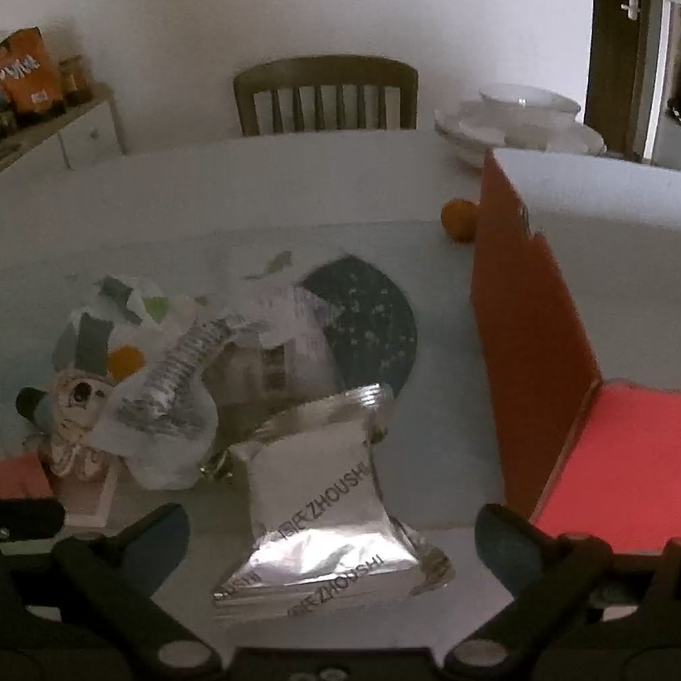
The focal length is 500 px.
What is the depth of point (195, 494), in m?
0.260
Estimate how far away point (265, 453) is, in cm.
19.6
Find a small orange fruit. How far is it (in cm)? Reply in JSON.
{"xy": [459, 213], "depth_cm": 39.7}
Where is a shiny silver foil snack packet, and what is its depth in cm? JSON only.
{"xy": [332, 548], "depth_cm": 18.3}
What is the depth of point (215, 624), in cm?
21.0
